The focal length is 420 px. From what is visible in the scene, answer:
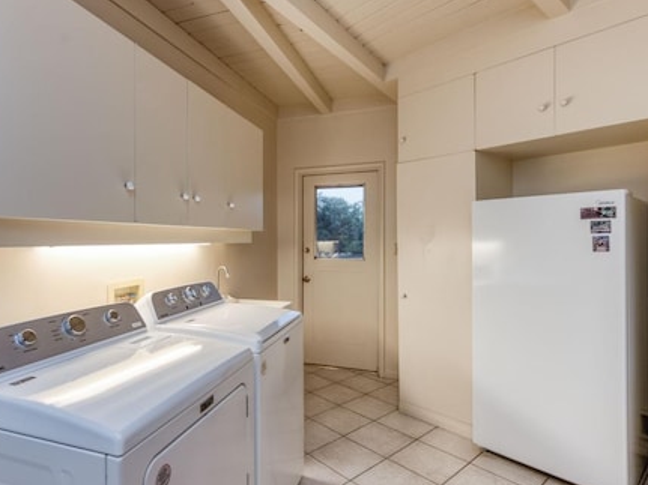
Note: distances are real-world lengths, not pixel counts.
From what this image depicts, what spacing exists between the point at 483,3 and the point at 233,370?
2409mm

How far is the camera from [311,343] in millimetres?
4232

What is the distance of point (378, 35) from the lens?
9.05 ft

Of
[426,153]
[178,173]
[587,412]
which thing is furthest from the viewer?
[426,153]

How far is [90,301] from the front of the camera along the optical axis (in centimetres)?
178

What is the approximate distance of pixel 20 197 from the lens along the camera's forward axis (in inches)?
42.5

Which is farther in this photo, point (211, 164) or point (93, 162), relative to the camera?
point (211, 164)

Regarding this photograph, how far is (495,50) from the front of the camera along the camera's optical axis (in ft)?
8.79

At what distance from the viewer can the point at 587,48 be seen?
7.79 feet

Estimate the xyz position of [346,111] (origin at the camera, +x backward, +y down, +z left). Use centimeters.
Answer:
(-400, -125, -19)

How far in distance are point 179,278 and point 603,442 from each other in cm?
235

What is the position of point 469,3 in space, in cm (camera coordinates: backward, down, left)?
(-247, -136, -81)

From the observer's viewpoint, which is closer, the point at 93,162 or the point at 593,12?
the point at 93,162

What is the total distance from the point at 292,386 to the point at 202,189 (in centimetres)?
107

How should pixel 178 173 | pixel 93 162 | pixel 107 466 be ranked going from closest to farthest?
pixel 107 466 < pixel 93 162 < pixel 178 173

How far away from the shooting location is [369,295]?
13.4 ft

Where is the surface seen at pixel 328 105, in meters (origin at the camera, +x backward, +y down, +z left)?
(-3.98, -1.30, -0.02)

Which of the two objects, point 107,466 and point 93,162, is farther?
point 93,162

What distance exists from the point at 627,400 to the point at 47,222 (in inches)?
104

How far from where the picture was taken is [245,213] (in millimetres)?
2568

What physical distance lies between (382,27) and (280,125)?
1.74m

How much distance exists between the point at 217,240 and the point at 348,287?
6.36 ft

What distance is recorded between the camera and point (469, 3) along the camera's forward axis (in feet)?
8.11
